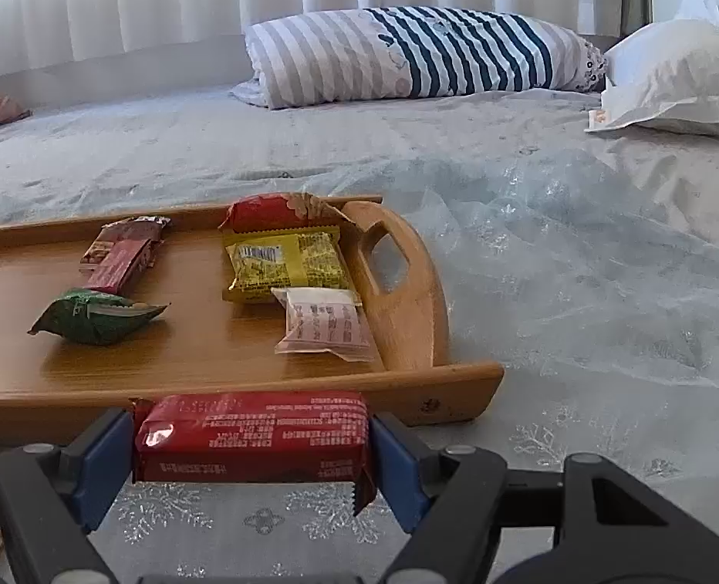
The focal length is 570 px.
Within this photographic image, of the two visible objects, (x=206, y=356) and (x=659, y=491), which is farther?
(x=206, y=356)

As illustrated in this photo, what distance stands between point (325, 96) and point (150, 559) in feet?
3.585

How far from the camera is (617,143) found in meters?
0.766

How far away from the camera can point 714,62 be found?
2.581ft

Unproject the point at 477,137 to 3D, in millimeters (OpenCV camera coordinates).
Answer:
(181, -225, 823)

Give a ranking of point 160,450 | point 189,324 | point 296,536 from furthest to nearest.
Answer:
point 189,324
point 296,536
point 160,450

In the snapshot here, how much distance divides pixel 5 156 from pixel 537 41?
4.006ft

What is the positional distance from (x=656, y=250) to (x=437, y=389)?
0.253 meters

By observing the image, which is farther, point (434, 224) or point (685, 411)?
point (434, 224)

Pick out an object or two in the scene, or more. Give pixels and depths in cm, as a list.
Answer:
- wooden tray (27, 400): 20.2 cm
- red snack bar (251, 436): 12.8 cm

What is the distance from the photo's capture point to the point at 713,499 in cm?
17.5

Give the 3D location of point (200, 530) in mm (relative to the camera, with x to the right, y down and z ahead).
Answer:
(-52, 83, 180)

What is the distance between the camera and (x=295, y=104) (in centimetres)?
112.9

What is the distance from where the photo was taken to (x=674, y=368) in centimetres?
26.4

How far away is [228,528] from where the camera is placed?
0.600 feet

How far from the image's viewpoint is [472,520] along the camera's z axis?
0.246ft

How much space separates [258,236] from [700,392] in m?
0.279

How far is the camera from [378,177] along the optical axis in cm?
49.0
